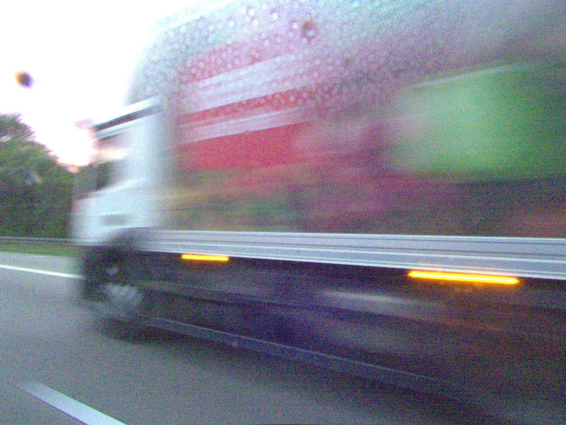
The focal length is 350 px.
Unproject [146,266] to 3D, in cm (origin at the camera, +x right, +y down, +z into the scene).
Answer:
(-177, 68, 450)

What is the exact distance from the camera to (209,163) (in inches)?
139

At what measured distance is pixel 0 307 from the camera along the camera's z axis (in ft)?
21.1

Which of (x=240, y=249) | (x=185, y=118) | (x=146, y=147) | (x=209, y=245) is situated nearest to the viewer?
(x=240, y=249)

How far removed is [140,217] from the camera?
14.5ft

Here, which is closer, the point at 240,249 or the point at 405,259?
the point at 405,259

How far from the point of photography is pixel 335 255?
108 inches

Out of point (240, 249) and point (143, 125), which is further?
point (143, 125)

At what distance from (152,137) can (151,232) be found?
1147 millimetres

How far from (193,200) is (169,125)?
992mm

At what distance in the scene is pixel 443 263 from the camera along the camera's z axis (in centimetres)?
227

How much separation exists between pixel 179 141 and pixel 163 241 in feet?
3.66

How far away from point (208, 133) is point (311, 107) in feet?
3.84

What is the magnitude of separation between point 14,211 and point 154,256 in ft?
111

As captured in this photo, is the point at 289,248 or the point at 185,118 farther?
the point at 185,118

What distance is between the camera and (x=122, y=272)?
15.5 ft

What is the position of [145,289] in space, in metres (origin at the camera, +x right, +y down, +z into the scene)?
(-1.68, 0.91, 4.25)

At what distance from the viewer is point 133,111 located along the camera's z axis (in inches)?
178

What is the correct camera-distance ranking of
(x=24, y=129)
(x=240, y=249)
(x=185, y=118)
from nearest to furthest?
(x=240, y=249)
(x=185, y=118)
(x=24, y=129)

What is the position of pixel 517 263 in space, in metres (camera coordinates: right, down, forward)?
(1.39, 0.29, 2.05)

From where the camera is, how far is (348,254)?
2692 mm

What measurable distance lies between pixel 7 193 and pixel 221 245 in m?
36.5

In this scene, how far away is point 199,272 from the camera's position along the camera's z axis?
3628 millimetres
